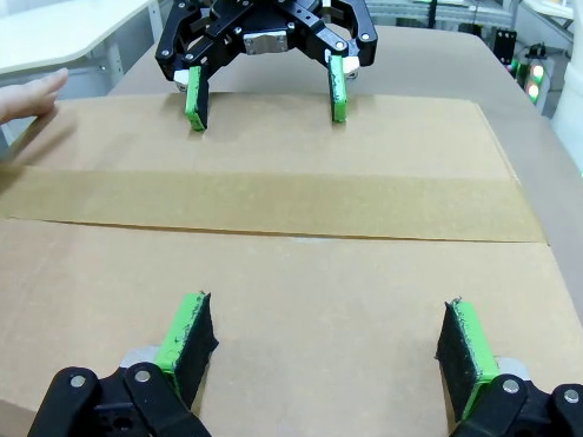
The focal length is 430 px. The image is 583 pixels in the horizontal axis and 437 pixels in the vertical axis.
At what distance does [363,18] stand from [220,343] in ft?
0.79

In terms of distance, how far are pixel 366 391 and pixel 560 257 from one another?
26.7 centimetres

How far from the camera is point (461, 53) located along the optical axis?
0.63 meters

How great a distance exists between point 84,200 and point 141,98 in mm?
122

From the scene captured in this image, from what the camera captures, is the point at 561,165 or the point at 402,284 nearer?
the point at 402,284

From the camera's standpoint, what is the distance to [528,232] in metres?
0.19

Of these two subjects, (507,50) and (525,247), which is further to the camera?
(507,50)

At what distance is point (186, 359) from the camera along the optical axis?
114 millimetres

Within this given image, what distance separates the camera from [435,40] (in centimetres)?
66.8

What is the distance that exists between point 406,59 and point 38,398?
62.4cm

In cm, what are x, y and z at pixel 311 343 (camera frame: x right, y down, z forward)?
(0.7, 4.6, 15.3)

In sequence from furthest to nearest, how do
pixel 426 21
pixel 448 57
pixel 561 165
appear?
1. pixel 426 21
2. pixel 448 57
3. pixel 561 165

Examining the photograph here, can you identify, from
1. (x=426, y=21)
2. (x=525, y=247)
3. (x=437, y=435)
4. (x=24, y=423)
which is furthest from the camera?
(x=426, y=21)

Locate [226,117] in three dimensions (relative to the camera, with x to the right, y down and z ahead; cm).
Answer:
(-4.3, -6.8, 27.8)

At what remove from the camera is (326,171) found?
0.756ft

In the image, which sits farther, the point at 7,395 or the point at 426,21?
the point at 426,21

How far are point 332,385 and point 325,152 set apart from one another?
0.462 feet

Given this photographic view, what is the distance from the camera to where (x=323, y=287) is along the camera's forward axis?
0.17 metres

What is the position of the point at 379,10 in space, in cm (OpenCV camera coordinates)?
(31.7, -74.6, 138.5)

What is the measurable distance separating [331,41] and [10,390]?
0.27m

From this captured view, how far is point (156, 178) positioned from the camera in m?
0.23

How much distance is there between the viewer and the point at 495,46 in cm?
145.9

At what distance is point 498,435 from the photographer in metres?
0.07
